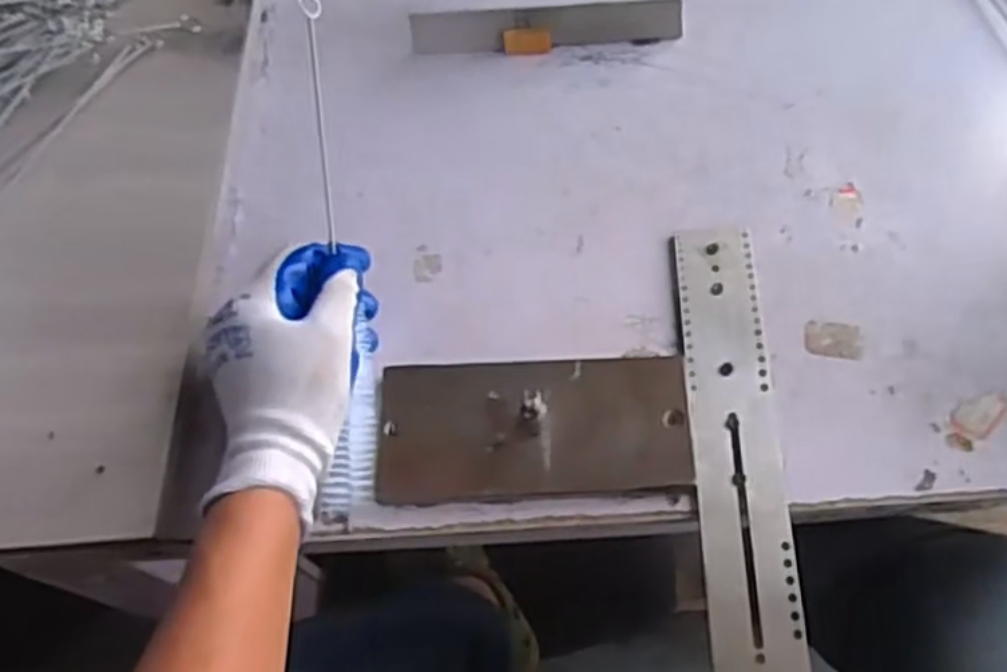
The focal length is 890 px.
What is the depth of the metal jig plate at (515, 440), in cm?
50.9
